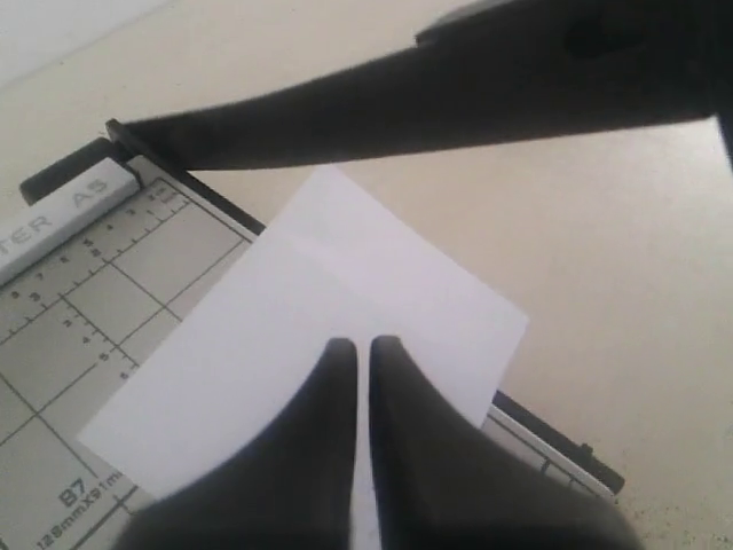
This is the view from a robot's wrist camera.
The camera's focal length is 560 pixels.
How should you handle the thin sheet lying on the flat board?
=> Grip it gently by an edge so it doesn't crease, and keep clear of the cutting arm.
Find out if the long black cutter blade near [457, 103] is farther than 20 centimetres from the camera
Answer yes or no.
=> no
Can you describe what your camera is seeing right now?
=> A white sheet of paper lies on an A5 paper cutter with its black arm raised, on a pale beige surface, with my dark gripper fingers in front.
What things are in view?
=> I can see a paper cutter with a black arm, a white sheet of paper, a beige surface and my two dark gripper fingers.
